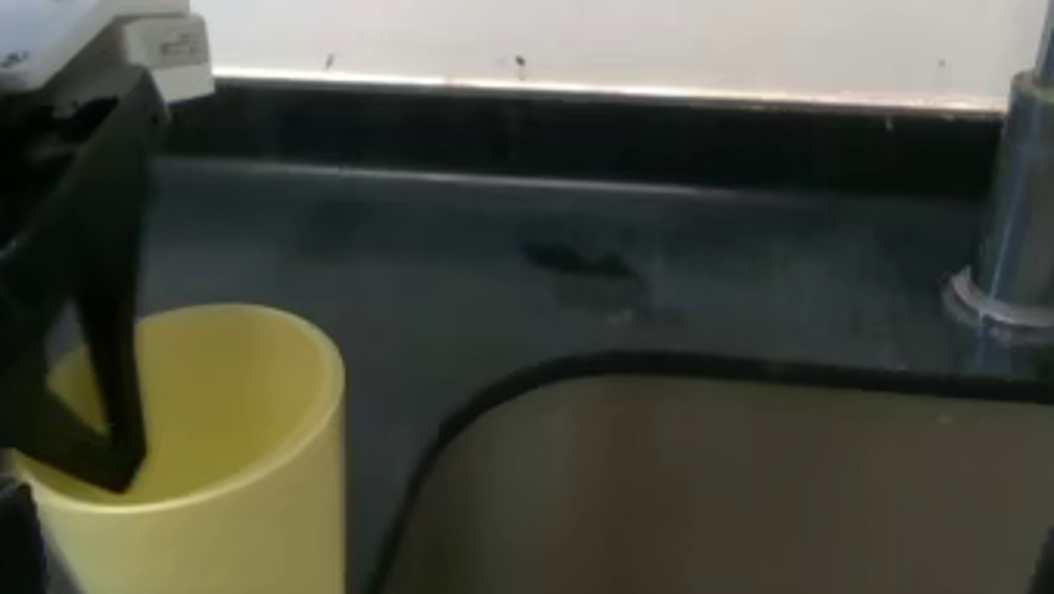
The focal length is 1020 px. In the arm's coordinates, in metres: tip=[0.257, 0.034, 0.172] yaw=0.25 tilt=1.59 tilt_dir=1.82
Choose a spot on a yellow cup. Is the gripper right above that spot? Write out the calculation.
Yellow cup: at (194, 499)
Going straight down, the gripper lands: below the image
Gap right in the image ≈ -0.077 m
Gap up in the image ≈ 0.090 m
Image right, in the arm's axes = (cos(yaw), sin(yaw)) = (cos(0.25), sin(0.25)) = (0.969, 0.247)
Image up, in the arm's axes = (-sin(yaw), cos(yaw)) = (-0.247, 0.969)
Move = gap right × image right + gap up × image up = -0.077 × (0.969, 0.247) + 0.090 × (-0.247, 0.969) = (-0.097, 0.068) m
Goal = tip + move = (0.257, 0.034) + (-0.097, 0.068) = (0.160, 0.102) m
Distance to move = √((-0.097)² + 0.068²) = 0.118 m
Lined up (within 0.02 m)? 0.118 ≥ 0.02, so no
